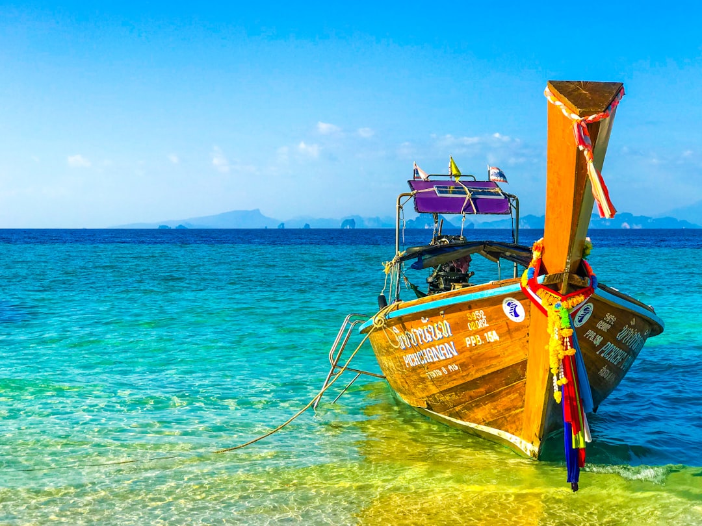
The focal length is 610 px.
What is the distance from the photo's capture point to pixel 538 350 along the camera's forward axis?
251 inches

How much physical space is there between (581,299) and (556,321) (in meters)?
0.34

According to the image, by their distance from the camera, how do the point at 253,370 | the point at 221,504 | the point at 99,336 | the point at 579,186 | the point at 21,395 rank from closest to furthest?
the point at 579,186 → the point at 221,504 → the point at 21,395 → the point at 253,370 → the point at 99,336

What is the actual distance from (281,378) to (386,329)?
4.44m

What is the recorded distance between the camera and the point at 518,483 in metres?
6.81

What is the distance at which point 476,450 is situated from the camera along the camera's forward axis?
306 inches

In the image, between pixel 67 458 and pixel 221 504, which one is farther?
pixel 67 458

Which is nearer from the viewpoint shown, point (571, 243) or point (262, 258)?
point (571, 243)

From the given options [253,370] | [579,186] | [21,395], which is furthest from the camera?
[253,370]

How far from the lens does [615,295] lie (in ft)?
22.9

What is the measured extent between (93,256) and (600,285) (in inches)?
2047

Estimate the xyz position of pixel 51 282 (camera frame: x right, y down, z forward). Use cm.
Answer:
(-1463, 94, 2977)

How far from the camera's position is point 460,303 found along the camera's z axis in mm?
6840

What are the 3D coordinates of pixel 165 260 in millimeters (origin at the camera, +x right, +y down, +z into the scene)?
(-15045, -237, 49469)

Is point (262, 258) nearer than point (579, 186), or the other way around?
point (579, 186)

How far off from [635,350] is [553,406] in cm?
233

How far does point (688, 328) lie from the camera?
16.8m

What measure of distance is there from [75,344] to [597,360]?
12243 millimetres

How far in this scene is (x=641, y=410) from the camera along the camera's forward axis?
9617 millimetres

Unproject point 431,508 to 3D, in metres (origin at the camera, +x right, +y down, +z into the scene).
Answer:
(0.83, 2.53, 6.28)

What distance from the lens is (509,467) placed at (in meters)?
7.20

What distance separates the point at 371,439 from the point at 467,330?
99.7 inches

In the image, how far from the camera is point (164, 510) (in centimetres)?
628
